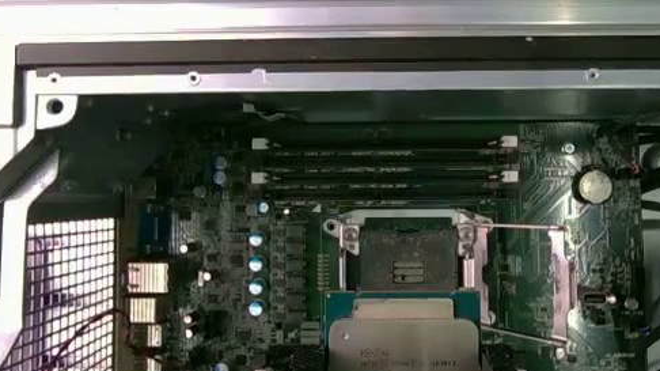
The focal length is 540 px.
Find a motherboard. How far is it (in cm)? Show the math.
Position in the image: (266, 219)
Edges: (129, 274), (641, 276)
Size in the image = √((641 − 129)² + (276 − 274)²) = 512 px
Real size ≈ 30.0 cm
Depth = focal length × real size / size in the image = 540 × 30.0 / 512 = 31.6 cm
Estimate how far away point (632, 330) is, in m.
0.32
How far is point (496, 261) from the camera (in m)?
0.33
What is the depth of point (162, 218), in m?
0.33
